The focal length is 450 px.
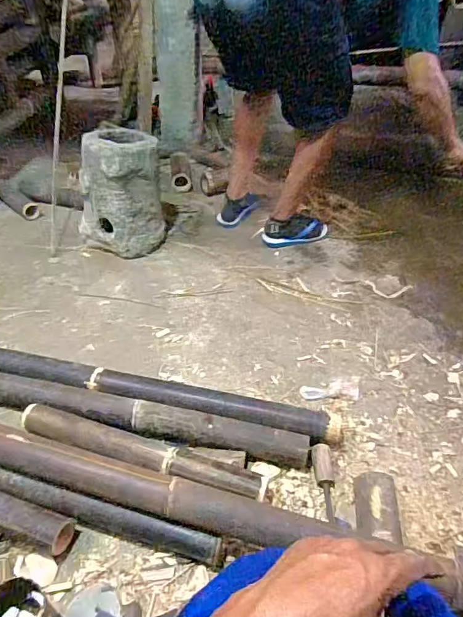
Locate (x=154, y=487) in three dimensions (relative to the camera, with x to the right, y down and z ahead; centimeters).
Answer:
(-13.6, 31.9, 76.2)

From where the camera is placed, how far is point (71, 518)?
78.5 centimetres

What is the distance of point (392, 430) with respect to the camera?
102.7 centimetres

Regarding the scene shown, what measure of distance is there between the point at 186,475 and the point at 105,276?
83.3 cm

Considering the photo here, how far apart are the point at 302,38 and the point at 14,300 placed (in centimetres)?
109.8

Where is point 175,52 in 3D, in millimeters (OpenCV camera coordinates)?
(-226, -997, 1900)

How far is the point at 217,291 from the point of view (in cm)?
140.9

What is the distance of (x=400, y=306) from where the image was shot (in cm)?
135.5

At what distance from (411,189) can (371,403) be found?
37.52 inches

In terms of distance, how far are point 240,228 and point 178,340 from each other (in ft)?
2.03

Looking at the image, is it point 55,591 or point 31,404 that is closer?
point 55,591

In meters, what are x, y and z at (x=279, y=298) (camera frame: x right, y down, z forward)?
(0.143, -0.020, 1.385)

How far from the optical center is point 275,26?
1247 millimetres

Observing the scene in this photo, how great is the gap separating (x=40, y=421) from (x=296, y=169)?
1101mm

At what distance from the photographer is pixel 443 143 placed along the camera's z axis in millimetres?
1595

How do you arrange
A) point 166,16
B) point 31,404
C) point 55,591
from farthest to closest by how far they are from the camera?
point 166,16, point 31,404, point 55,591

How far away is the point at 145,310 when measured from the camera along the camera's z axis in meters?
1.32

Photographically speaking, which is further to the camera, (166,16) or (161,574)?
(166,16)

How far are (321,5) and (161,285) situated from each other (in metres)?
0.83

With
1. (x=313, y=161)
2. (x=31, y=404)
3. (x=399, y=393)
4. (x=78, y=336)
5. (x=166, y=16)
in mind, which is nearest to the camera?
(x=31, y=404)

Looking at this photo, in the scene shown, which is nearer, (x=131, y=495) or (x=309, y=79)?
(x=131, y=495)

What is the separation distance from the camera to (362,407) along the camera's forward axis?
1070 mm

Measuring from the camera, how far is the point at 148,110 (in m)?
2.12
